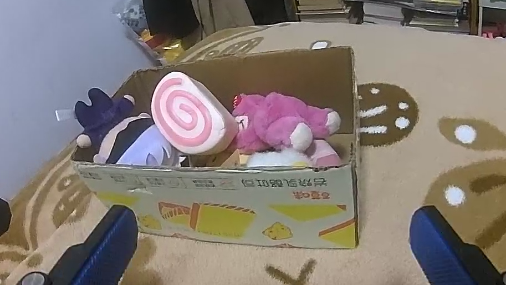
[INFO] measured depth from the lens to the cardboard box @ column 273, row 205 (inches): 9
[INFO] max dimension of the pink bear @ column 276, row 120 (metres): 0.09
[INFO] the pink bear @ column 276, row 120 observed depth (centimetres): 28
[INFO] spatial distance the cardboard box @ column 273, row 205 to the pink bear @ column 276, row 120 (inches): 3
